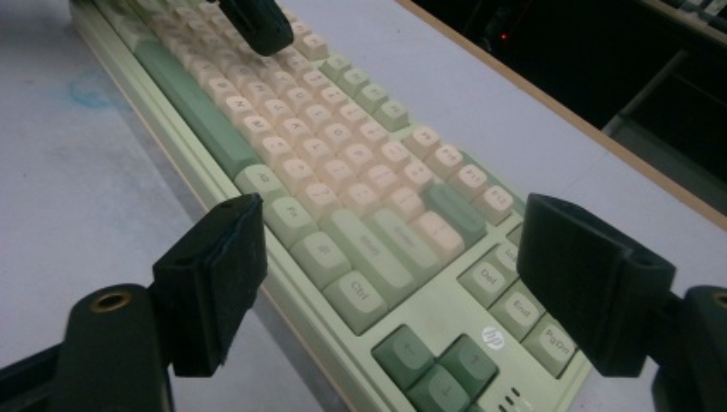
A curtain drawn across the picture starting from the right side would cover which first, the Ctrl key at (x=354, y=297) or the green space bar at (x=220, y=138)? the Ctrl key
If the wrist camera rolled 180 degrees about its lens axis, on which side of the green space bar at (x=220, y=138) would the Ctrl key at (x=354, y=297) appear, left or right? left
